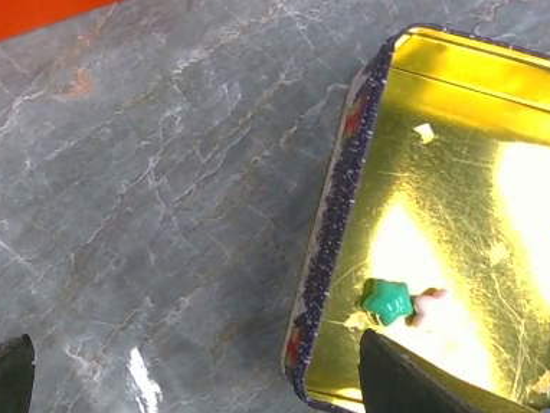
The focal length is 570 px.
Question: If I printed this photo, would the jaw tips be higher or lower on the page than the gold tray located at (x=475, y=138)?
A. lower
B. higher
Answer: A

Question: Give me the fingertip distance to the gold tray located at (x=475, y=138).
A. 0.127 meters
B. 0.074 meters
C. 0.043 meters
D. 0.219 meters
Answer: D

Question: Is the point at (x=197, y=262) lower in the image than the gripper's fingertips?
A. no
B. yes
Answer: A

